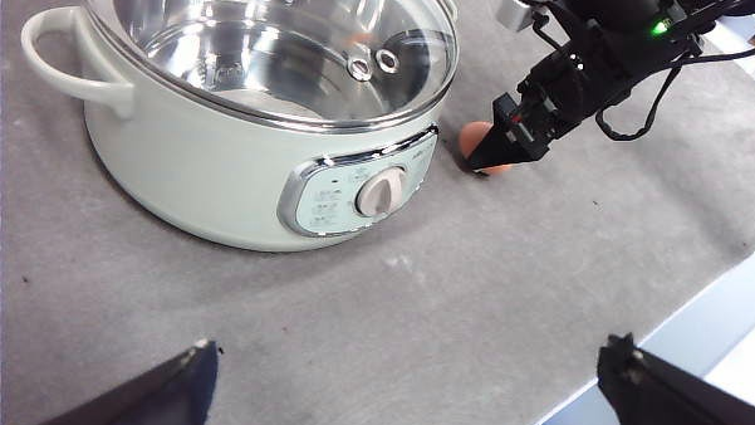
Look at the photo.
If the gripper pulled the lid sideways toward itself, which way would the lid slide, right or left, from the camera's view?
Right.
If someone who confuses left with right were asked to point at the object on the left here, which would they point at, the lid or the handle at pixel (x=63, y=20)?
The lid.
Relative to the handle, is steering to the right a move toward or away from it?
Away from.
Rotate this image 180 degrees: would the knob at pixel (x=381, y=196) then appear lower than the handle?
No.
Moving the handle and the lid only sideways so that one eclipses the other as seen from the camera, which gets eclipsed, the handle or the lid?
The lid.
